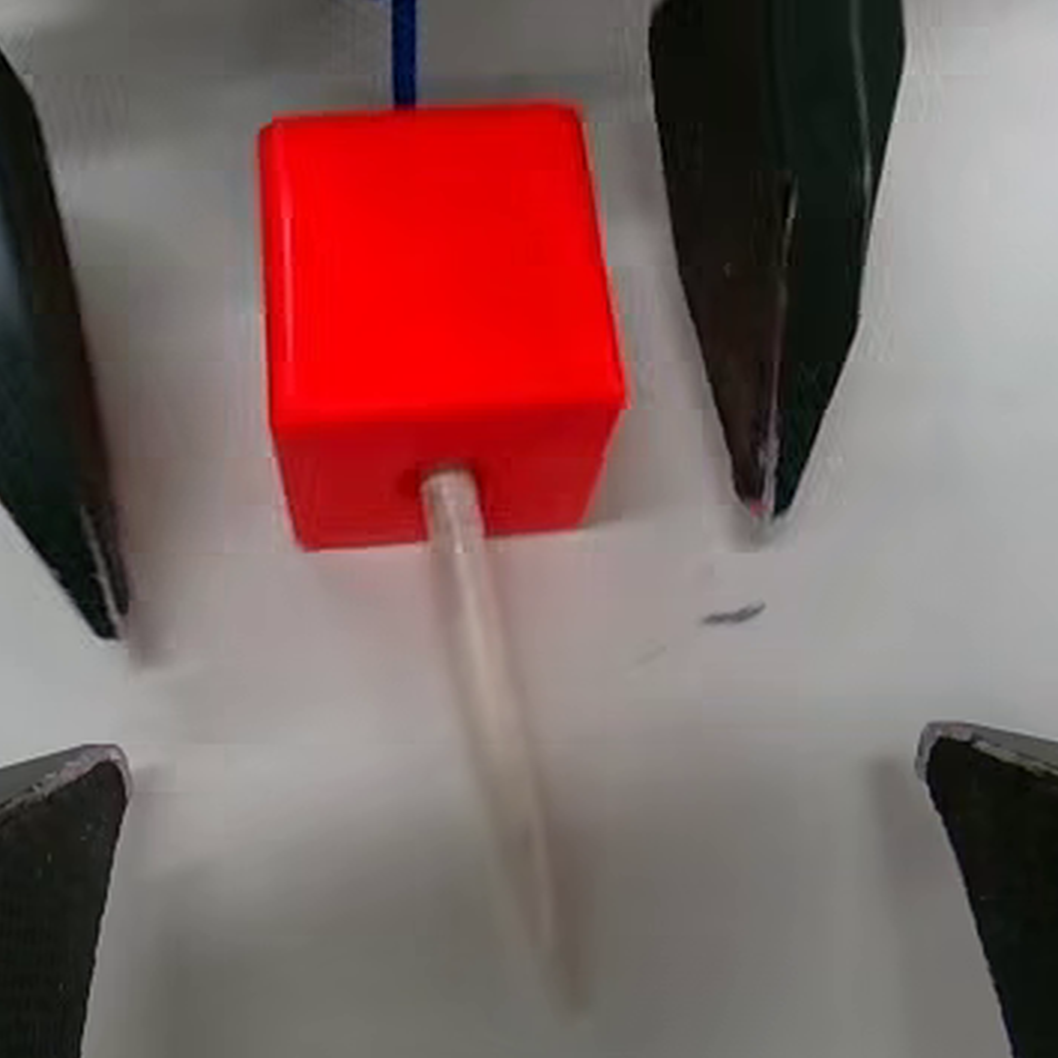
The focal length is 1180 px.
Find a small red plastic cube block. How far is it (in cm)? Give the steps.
Location: (431, 234)
Opposite edges: (426, 108), (452, 465)
Size in pixels = sqrt((452 - 426)^2 + (465 - 108)^2) = 358 px
Actual size: about 3.1 cm
Distance = focal length * actual size / size in pixels = 1180 * 3.1 / 358 = 10.2 cm
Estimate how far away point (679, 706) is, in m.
0.112
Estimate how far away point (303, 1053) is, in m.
0.104
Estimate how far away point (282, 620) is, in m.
0.114
